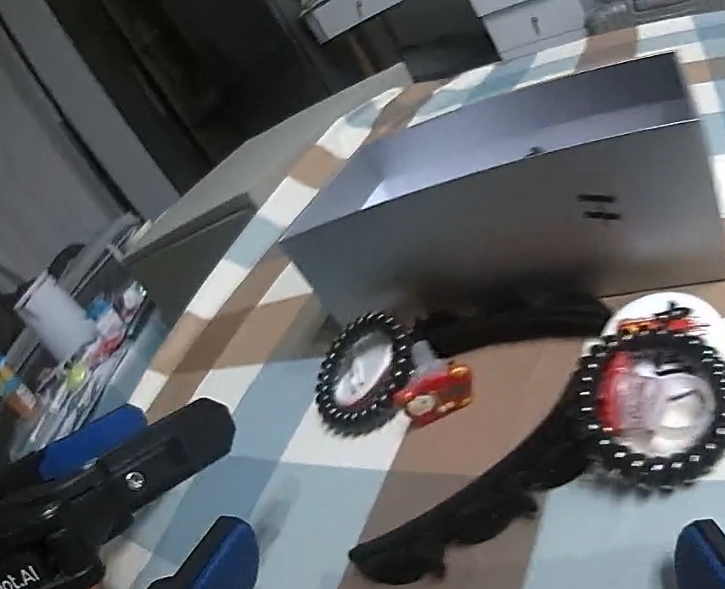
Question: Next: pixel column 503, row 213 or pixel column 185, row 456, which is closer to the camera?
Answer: Pixel column 185, row 456.

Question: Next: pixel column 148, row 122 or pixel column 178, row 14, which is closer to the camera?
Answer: Pixel column 178, row 14.

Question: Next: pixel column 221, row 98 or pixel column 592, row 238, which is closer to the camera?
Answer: Pixel column 592, row 238.

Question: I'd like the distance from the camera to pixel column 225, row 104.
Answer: ~7.5 feet.

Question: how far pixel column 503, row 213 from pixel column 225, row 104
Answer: ~7.8 feet.

